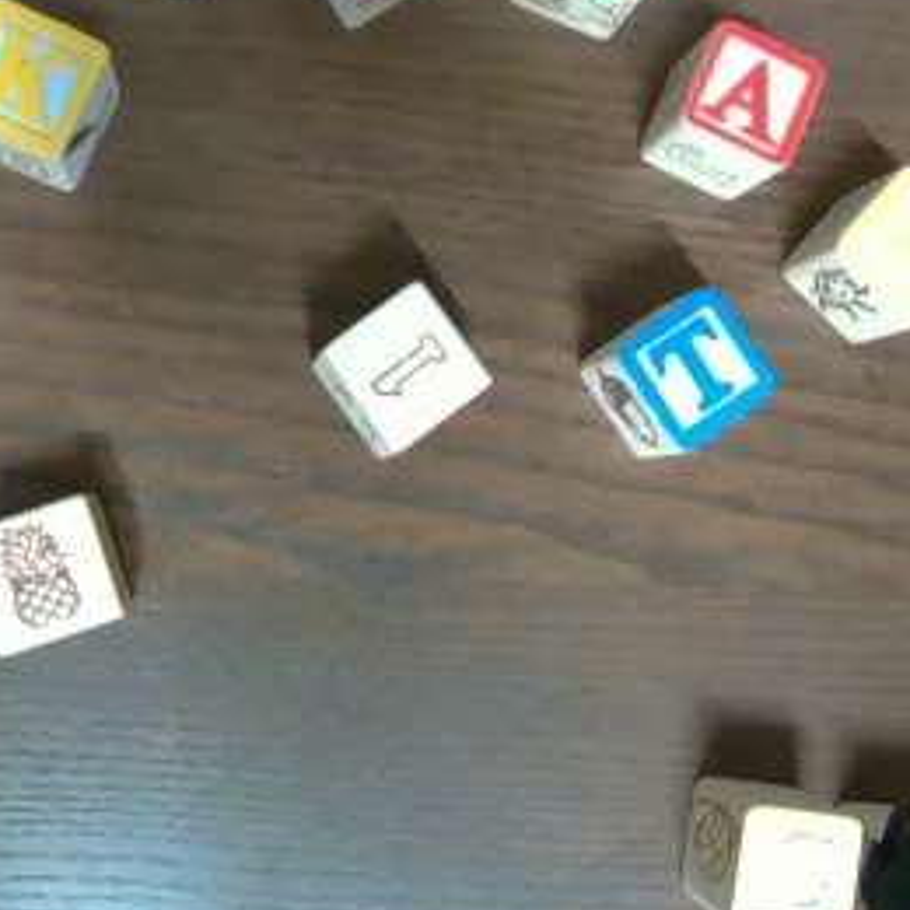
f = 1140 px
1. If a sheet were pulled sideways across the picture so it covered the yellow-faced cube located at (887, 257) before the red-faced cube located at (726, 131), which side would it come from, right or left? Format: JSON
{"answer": "right"}
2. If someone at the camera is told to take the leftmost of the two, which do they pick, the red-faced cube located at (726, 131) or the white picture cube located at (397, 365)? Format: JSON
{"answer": "the white picture cube"}
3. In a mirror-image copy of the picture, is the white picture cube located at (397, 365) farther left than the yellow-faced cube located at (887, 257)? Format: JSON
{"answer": "no"}
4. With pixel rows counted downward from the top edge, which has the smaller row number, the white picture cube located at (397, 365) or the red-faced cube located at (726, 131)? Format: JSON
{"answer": "the red-faced cube"}
